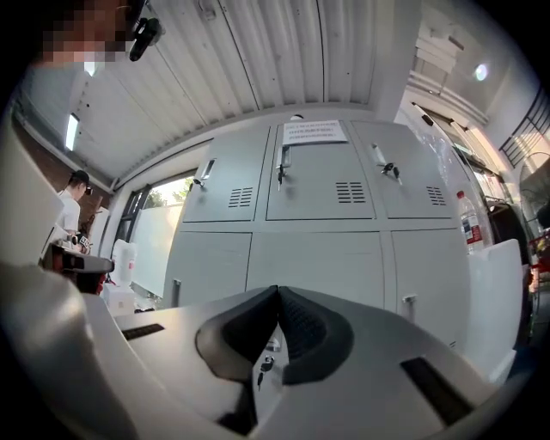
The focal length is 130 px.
Input: Compute the depth difference, the point at 254,113 minus the point at 391,163. (in inches) Roughly is fine.
Output: 38
Input: Compute the depth difference, the point at 389,163 minus the point at 389,296. (in inches) Roughly is fine.
Output: 3
Input: Please identify which of the point at 359,129 and the point at 323,215 is nearest the camera.
Output: point at 323,215
Input: Compute the depth of the point at 394,245 in camera coordinates. (in inches) Roughly is fine.
Output: 9
